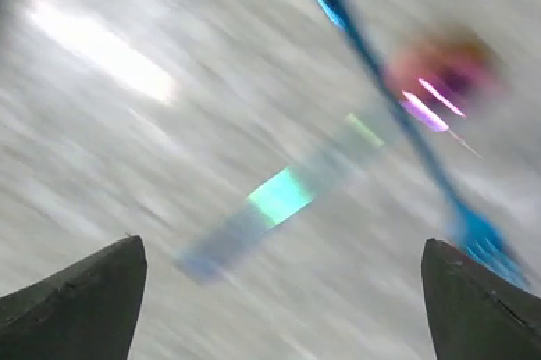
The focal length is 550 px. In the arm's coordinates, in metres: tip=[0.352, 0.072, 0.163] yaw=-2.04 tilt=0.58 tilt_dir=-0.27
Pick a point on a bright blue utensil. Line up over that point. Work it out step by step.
Bright blue utensil: at (479, 239)
Going straight down, the gripper lands at: (328, 134)
Gap right in the picture ≈ 0.084 m
Gap up in the picture ≈ -0.057 m
Picture right, in the arm's axes = (cos(yaw), sin(yaw)) = (cos(-2.04), sin(-2.04)) = (-0.452, -0.892)
Picture up, in the arm's axes = (-sin(yaw), cos(yaw)) = (0.892, -0.452)
Move = gap right × picture right + gap up × picture up = 0.084 × (-0.452, -0.892) + (-0.057) × (0.892, -0.452) = (-0.089, -0.049) m
New position = tip + move = (0.352, 0.072) + (-0.089, -0.049) = (0.263, 0.023) m
Distance to move = √((-0.089)² + (-0.049)²) = 0.102 m
Lined up before moving (within 0.02 m)? 0.102 ≥ 0.02, so no
